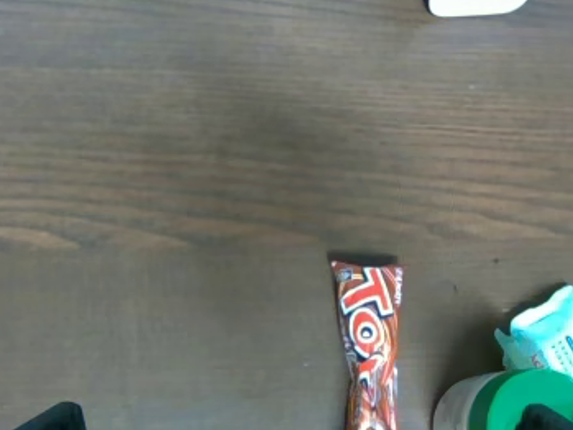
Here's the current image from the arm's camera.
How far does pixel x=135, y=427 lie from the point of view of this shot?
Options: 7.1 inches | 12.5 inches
12.5 inches

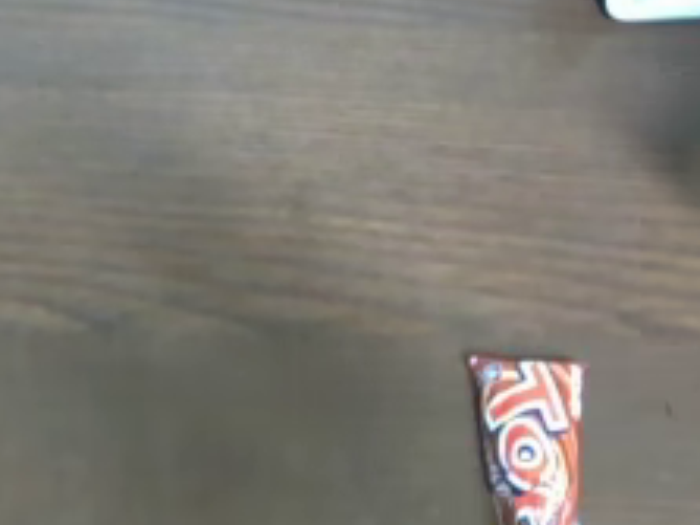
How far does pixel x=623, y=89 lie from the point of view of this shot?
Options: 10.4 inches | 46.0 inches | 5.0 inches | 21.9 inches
21.9 inches

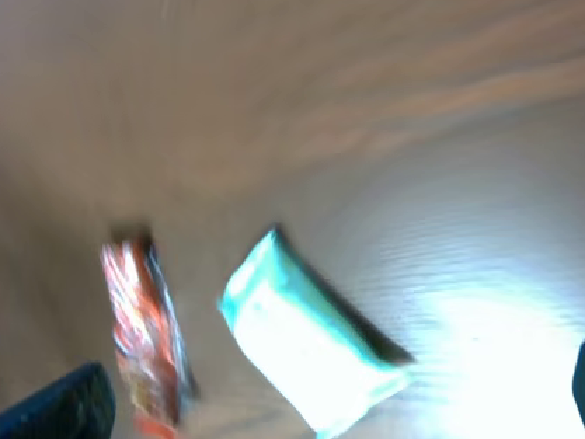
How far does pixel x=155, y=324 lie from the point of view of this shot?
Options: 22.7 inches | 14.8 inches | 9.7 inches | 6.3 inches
14.8 inches

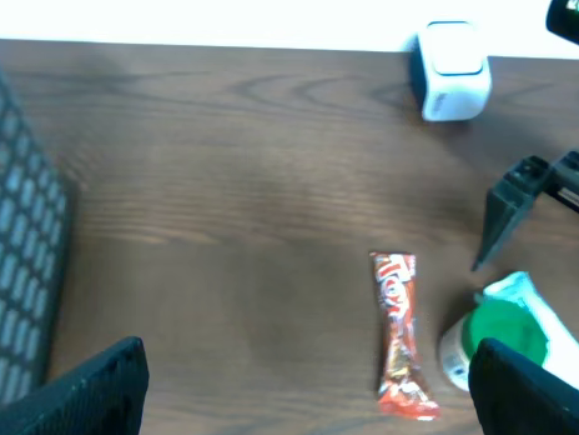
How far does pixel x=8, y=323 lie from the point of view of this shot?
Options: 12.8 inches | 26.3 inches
12.8 inches

